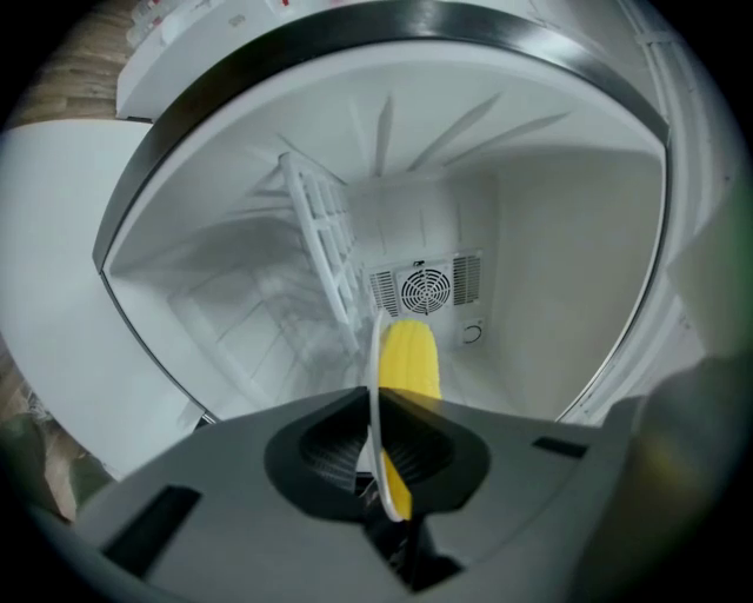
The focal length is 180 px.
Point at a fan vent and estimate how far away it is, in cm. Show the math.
Position in the image: (425, 292)
Opposite edges: (408, 308), (442, 274)
Size in pixels = √((442 - 408)² + (308 - 274)²) = 48 px
Actual size ≈ 7.9 cm
Distance from the camera = focal length · actual size / size in pixels = 180 · 7.9 / 48 = 29.6 cm
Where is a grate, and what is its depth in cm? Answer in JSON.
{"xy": [382, 283], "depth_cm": 28.4}
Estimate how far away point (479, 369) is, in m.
0.315
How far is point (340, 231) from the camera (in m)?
0.142
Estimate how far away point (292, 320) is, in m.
0.310
